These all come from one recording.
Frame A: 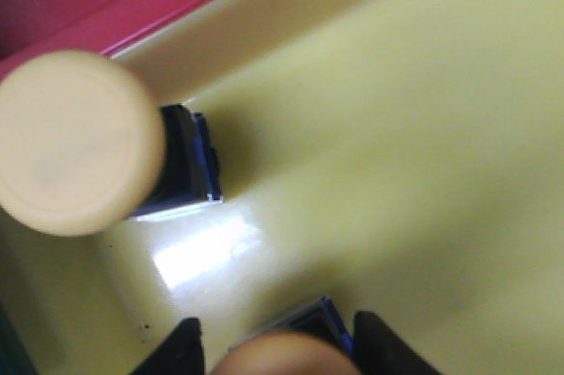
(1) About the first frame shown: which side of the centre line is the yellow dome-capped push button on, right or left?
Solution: left
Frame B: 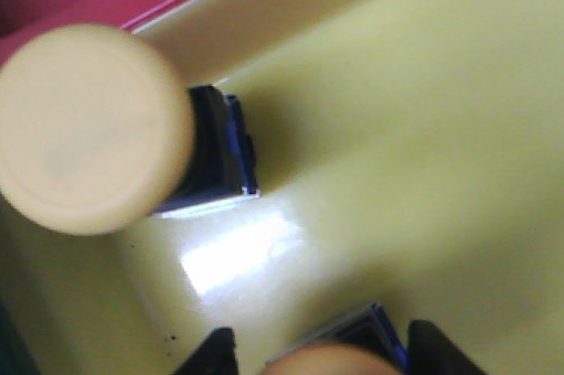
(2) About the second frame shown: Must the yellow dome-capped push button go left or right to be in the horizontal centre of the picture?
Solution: right
